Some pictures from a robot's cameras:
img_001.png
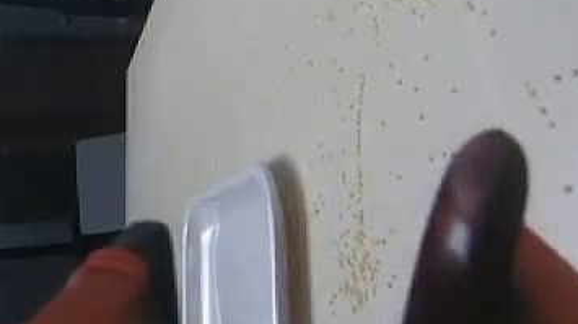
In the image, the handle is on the right.
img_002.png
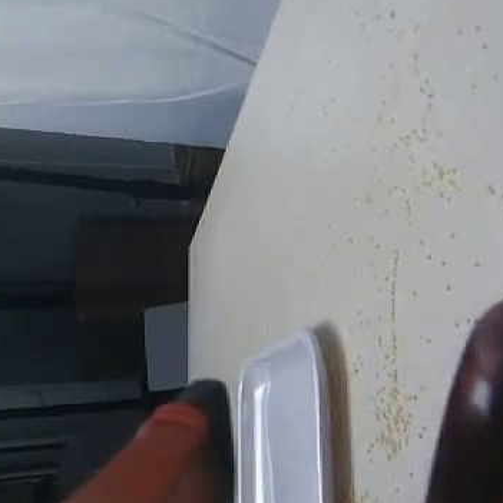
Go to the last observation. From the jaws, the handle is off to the right as seen in the photo.
